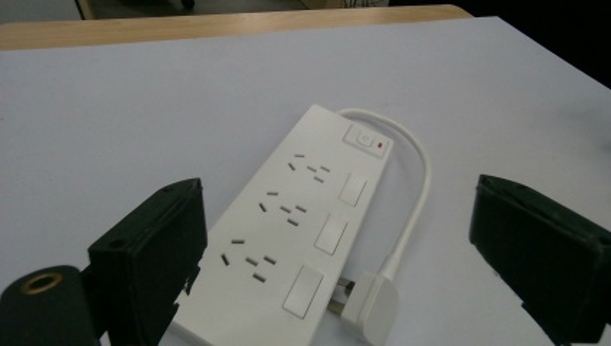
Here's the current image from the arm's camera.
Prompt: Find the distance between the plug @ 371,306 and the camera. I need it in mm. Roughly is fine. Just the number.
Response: 175

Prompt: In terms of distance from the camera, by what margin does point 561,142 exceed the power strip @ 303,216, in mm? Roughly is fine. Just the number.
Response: 164

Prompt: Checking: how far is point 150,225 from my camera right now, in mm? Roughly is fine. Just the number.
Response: 68

